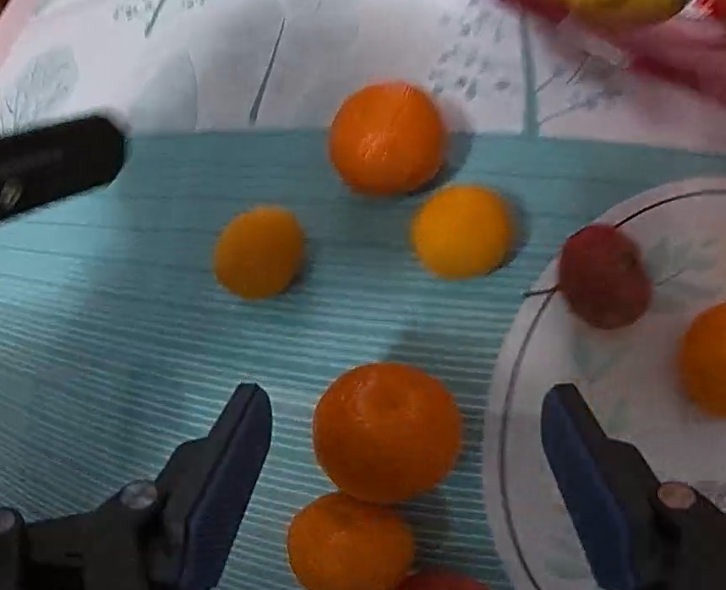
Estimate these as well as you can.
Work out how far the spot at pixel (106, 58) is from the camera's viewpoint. I'd estimate 0.276 metres.
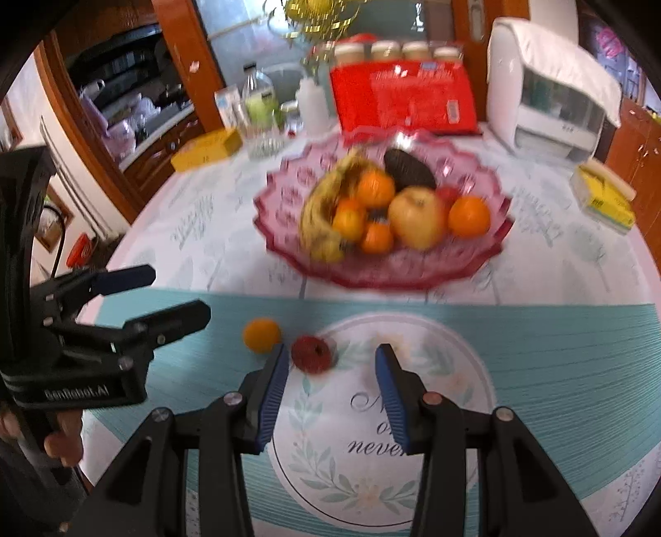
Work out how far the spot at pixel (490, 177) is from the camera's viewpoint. I'd estimate 0.229 metres.
